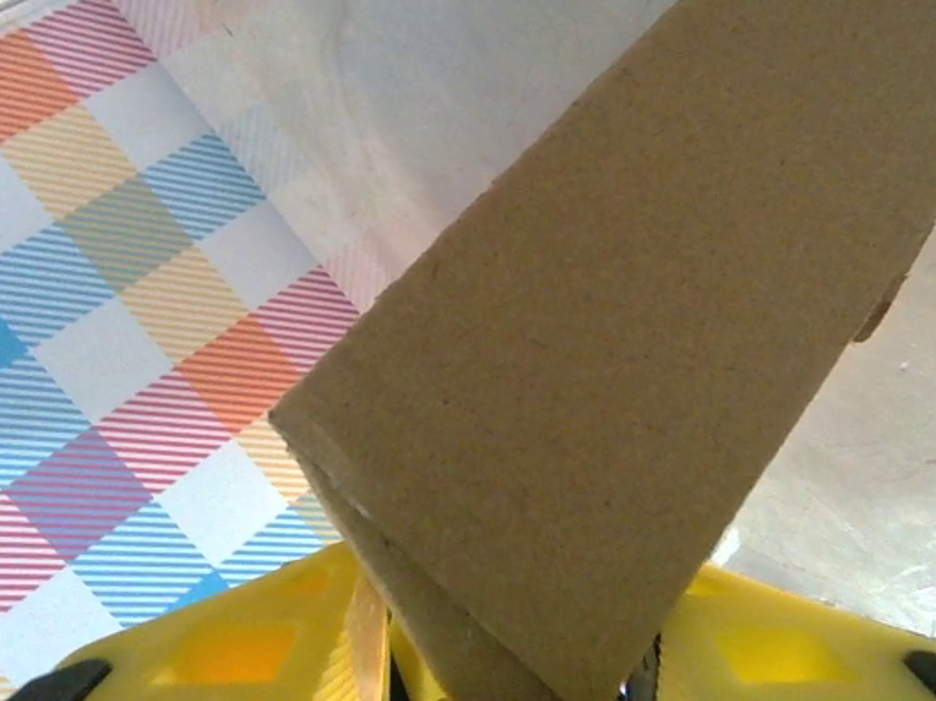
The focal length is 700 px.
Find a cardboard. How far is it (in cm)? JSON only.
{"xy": [534, 435], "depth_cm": 7.3}
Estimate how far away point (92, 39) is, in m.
0.68
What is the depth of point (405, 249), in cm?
45.3
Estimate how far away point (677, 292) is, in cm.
7.8
